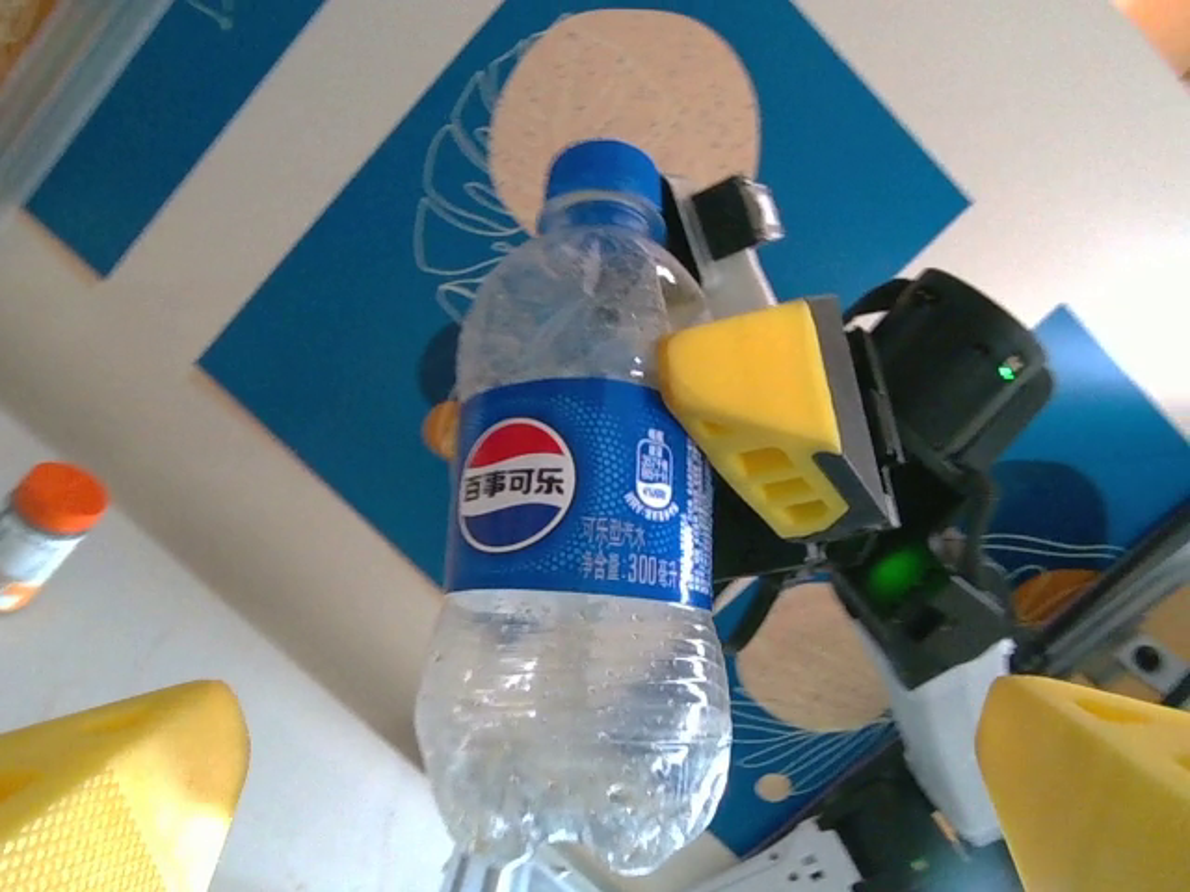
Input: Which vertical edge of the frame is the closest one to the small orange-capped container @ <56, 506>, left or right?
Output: left
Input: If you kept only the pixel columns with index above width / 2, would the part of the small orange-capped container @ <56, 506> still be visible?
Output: no
